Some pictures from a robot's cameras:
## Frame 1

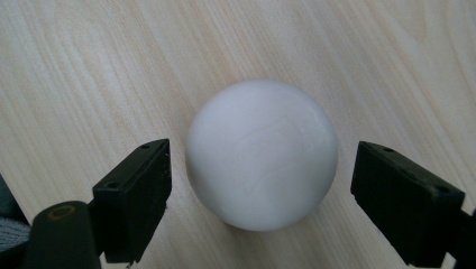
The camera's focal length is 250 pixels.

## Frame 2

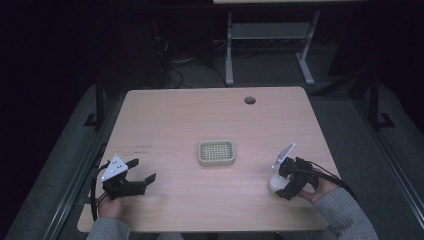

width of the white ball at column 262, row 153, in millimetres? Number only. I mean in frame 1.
64
